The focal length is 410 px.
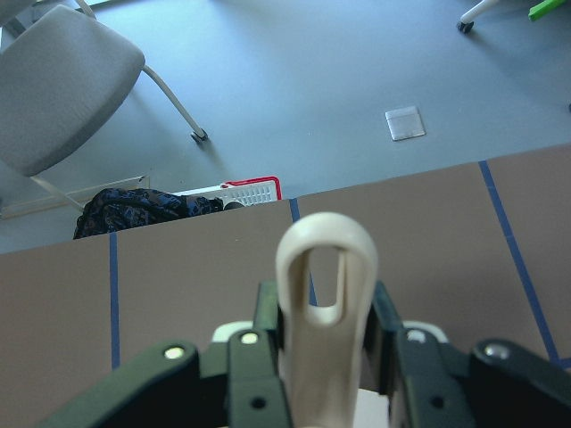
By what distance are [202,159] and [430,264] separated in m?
1.194

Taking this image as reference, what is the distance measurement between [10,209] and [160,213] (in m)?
0.835

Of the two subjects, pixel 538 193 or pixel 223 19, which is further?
pixel 223 19

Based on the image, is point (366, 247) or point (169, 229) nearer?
point (366, 247)

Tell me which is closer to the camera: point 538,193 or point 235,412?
point 235,412

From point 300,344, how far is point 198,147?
58.03 inches

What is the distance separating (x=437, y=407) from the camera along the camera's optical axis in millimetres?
83

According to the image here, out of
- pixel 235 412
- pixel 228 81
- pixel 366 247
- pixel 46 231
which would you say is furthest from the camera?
pixel 228 81

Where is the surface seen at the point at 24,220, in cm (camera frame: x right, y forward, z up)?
(-94.9, 147.4, -2.8)

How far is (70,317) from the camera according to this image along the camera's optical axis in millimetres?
498

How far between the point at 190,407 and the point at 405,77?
5.387 feet

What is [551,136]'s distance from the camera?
140.6cm

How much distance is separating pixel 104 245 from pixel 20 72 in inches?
29.47

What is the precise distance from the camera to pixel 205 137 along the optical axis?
5.107 ft

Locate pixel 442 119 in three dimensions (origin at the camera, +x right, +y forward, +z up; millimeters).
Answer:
(549, 1483, 338)

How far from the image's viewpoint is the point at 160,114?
64.28 inches

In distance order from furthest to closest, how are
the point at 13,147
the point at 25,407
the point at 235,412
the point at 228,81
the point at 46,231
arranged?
the point at 228,81 > the point at 46,231 > the point at 13,147 > the point at 25,407 > the point at 235,412

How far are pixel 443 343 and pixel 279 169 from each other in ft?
4.541

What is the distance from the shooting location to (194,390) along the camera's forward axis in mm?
101

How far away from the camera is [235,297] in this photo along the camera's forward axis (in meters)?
0.481

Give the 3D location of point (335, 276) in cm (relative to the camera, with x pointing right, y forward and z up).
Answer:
(5.2, 47.5, -7.4)

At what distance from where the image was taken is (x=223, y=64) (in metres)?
1.695

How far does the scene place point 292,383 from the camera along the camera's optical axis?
0.157 m
